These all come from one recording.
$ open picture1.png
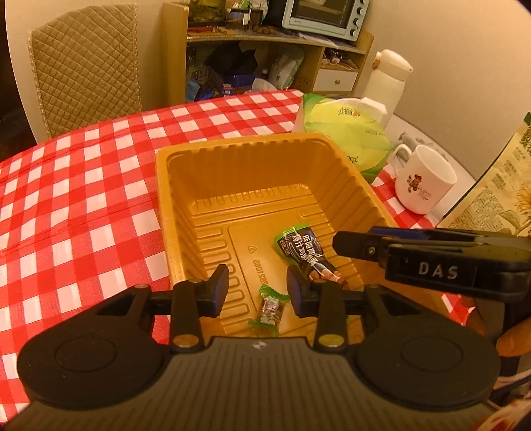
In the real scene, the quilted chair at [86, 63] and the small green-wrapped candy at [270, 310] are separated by 0.98 m, point to point.
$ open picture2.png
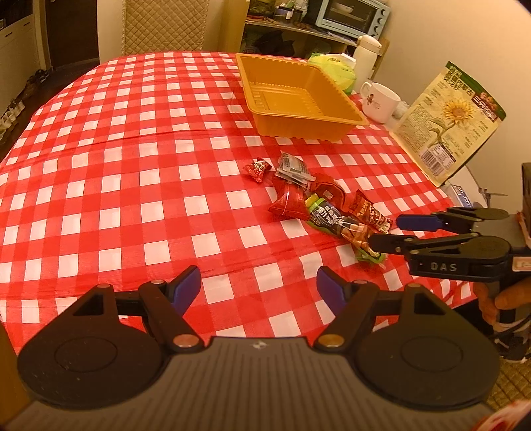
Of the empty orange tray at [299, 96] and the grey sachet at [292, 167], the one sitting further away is the empty orange tray.
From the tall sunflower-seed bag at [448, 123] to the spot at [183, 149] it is 0.55 m.
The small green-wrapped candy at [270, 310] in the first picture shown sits 0.21 m from the camera.
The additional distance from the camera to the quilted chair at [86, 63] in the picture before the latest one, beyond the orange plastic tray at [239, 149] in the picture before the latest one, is 0.35 m.
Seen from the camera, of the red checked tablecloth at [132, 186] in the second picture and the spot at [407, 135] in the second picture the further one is the spot at [407, 135] in the second picture.
